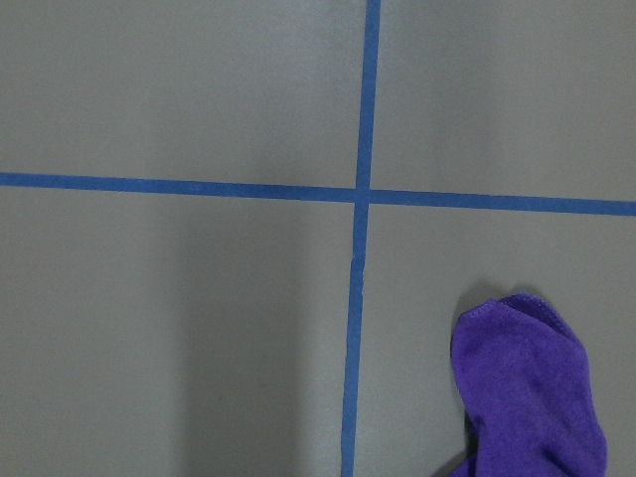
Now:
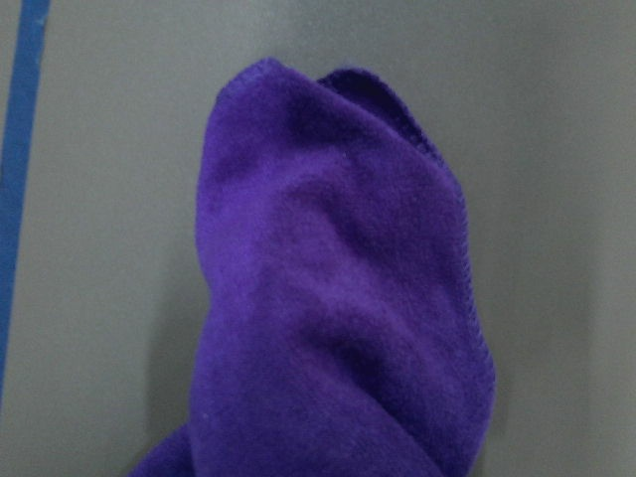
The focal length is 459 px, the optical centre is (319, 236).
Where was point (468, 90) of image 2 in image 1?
[583, 293]
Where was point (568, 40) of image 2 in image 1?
out of view
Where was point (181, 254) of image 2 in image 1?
[436, 383]
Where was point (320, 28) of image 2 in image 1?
[502, 264]
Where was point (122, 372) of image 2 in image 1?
[410, 443]
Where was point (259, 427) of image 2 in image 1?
out of view
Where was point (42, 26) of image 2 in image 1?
[359, 271]
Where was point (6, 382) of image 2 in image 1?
[353, 449]
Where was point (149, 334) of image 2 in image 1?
[423, 424]
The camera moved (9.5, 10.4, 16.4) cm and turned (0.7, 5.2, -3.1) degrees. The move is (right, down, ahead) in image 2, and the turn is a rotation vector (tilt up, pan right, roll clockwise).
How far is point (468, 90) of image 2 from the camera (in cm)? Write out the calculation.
In image 1: (583, 293)
Lens distortion: small
Without the rotation = (583, 293) rotated by (-0.7, -5.2, 3.1) degrees = (527, 308)
Shift in y = 308 - 90 = 218 px
Pixels from centre = 308 - 236 = 72 px
Depth = (focal length × move down - pixels from centre × move ahead) / shift = (459 × 10.4 - 72 × 16.4) / 218 = (4773.6 - 1180.8) / 218 = 3592.8 / 218 = 16.5 cm
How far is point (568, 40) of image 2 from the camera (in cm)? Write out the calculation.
In image 1: out of view, so can't triangulate
Depth ≈ 16.6 cm
